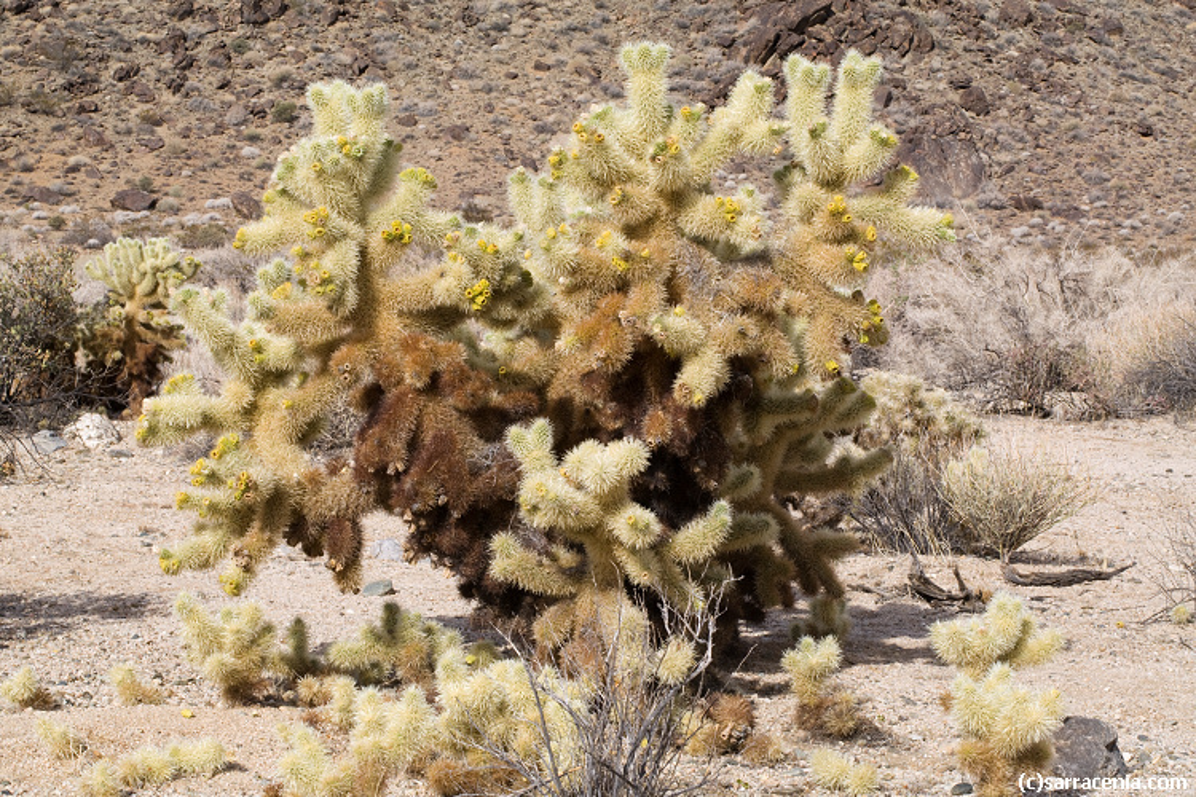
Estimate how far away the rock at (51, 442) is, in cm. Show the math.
Edges: (32, 442), (67, 442)
Real size ≈ 30.5 cm
Apparent size = 67 - 32 = 35 px
Focal length ≈ 1190 px
Depth = focal length · real size / apparent size = 1190 · 30.5 / 35 = 1037.0 cm
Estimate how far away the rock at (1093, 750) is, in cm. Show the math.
Edges: (1051, 768), (1126, 768)
Real size ≈ 23.1 cm
Apparent size = 1126 - 1051 = 75 px
Depth = focal length · real size / apparent size = 1190 · 23.1 / 75 = 366.5 cm
